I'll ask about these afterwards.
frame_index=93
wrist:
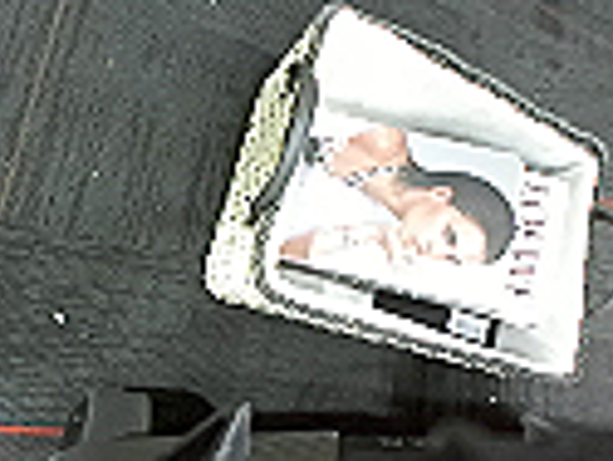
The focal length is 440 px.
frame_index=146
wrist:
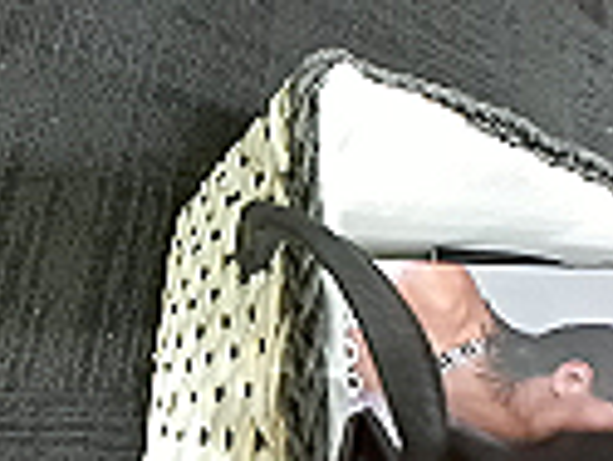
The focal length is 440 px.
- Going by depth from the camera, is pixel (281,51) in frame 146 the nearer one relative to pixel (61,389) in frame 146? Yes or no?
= no
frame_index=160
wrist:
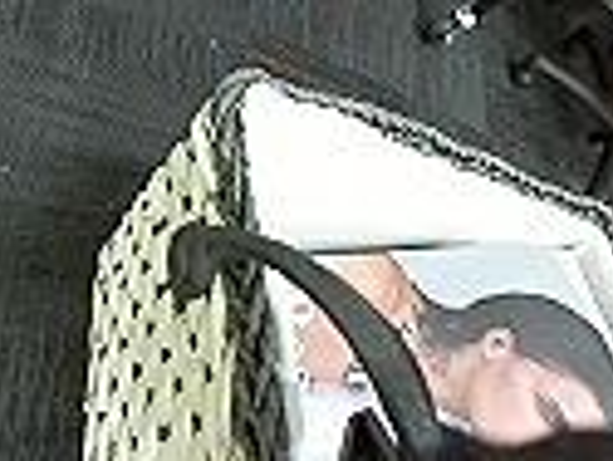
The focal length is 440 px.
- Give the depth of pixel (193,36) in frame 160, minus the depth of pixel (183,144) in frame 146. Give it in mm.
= 293
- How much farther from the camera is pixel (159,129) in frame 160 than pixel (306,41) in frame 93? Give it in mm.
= 123
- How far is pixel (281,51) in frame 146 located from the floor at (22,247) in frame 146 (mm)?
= 246
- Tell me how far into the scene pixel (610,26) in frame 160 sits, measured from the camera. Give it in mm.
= 1420
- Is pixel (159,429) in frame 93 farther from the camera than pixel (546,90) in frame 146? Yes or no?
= no
